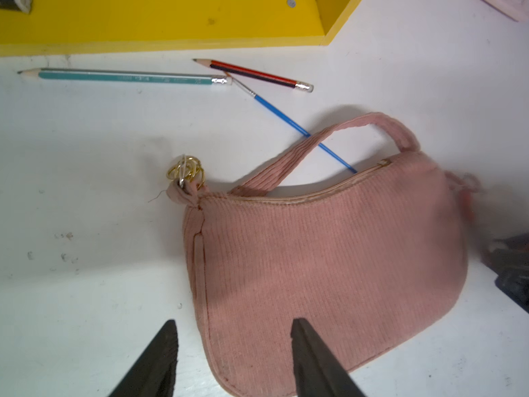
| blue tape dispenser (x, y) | Not in frame. |
